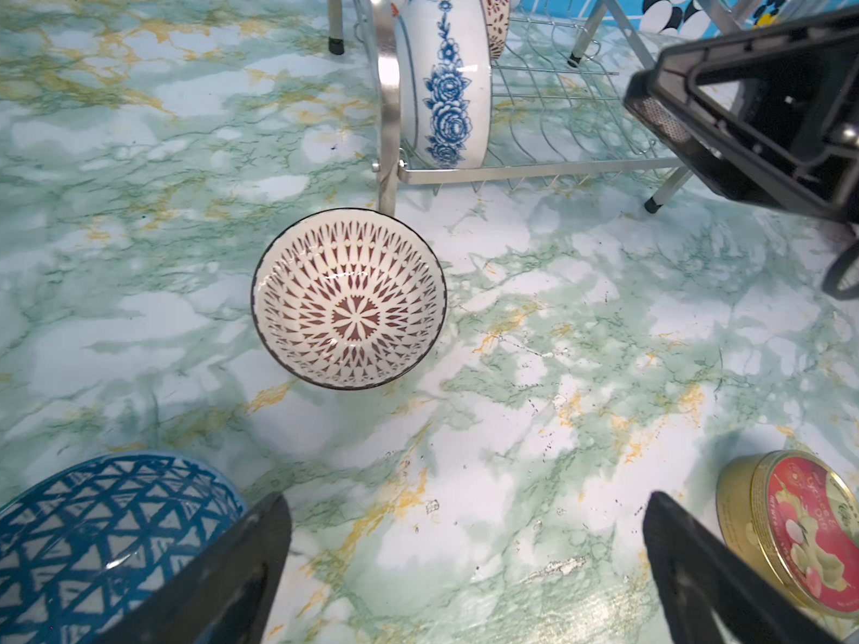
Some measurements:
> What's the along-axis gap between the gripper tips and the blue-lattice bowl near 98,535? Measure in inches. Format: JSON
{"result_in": 2.0}
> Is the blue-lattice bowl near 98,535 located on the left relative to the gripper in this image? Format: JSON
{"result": true}
